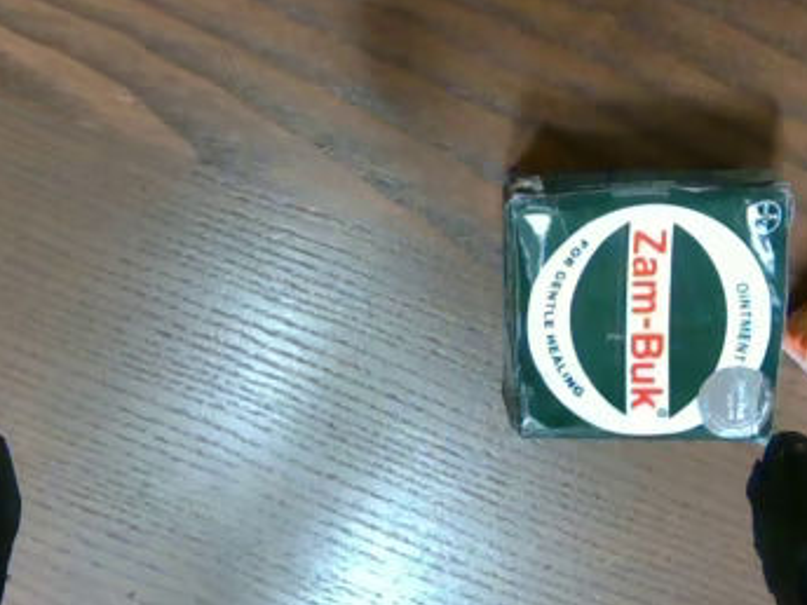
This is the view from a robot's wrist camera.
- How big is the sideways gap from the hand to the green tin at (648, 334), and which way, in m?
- Right 0.063 metres
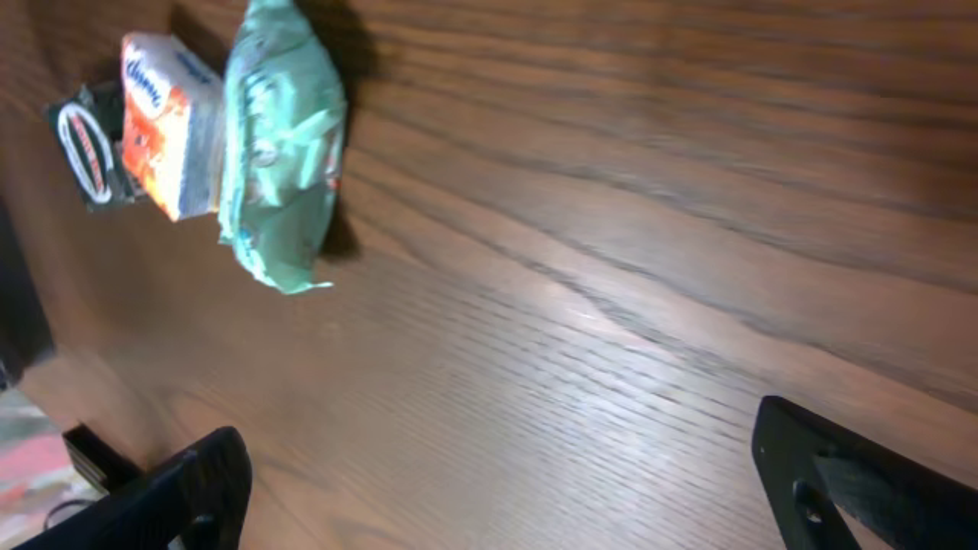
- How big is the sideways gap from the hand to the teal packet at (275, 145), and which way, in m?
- Left 0.080 metres
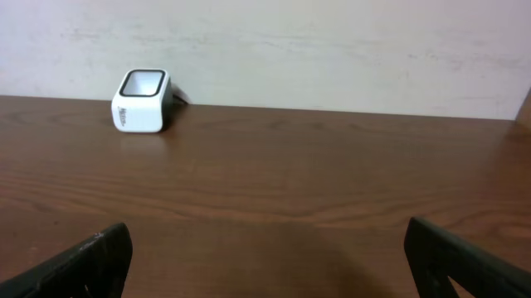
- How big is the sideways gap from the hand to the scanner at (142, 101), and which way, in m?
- Left 0.212 metres
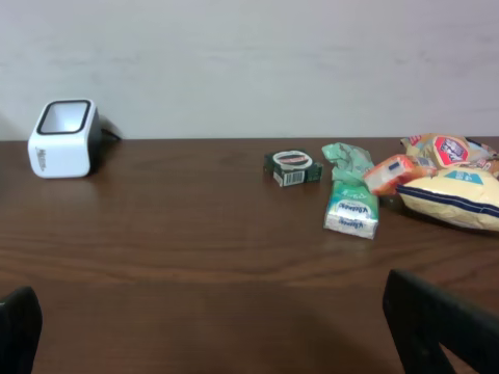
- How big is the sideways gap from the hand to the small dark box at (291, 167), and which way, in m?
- Right 0.118 metres
